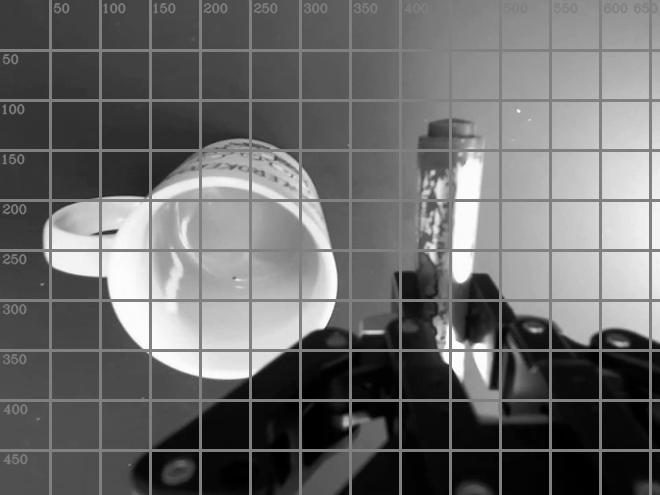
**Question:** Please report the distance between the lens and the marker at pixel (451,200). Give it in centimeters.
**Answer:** The camera is 14.7 centimetres from the marker at pixel (451,200).

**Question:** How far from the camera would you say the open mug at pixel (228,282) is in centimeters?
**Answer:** Approximately 27.5 centimetres.

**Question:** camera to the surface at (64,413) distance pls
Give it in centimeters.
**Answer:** Depth: 32.4 centimetres.

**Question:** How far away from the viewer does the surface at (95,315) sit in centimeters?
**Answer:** Roughly 30.1 centimetres.

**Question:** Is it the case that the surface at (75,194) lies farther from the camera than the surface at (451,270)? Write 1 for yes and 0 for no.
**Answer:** 1

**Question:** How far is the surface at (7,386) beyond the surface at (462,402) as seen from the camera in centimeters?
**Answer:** The surface at (7,386) sits 22.3 centimetres further back.

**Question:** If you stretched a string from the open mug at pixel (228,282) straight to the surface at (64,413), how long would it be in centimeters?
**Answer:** That's roughly 14.9 centimetres.

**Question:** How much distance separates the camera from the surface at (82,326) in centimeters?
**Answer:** I'd estimate 30.3 centimetres.

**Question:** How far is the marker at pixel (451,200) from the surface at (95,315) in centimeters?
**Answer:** It's about 23.8 centimetres.

